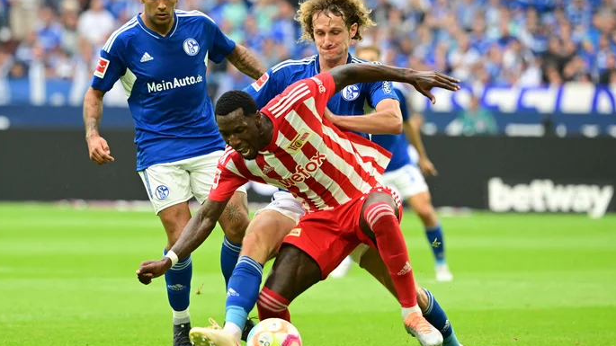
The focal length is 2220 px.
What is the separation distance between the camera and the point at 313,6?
48.3ft

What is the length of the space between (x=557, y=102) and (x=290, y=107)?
3134cm

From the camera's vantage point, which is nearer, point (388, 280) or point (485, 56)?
point (388, 280)

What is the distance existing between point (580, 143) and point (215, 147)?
24996mm

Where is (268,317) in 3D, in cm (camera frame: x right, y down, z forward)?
(-23, 84, 1288)

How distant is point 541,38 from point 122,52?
117 ft

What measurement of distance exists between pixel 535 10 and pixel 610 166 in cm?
1287

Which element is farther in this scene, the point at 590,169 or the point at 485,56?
the point at 485,56

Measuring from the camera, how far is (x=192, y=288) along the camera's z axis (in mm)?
22492

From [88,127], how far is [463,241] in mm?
17808

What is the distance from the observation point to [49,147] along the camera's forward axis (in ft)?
133

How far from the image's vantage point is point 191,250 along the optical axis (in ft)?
42.5

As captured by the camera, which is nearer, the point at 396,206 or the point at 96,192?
the point at 396,206

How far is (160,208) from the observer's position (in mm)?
15662

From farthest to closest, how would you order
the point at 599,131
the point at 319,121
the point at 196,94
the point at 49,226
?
the point at 599,131 > the point at 49,226 > the point at 196,94 > the point at 319,121

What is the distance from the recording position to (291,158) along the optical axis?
12.8 m

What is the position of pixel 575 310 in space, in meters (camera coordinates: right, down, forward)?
(2.39, 1.23, 19.88)

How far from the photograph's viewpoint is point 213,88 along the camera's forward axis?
44383 mm

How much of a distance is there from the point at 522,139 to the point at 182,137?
987 inches

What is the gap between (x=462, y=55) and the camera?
49136 millimetres

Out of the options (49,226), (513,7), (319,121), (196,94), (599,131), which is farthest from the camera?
(513,7)

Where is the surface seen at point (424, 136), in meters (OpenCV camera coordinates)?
(2.12, -0.67, 40.18)

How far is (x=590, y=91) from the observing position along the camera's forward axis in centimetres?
4372
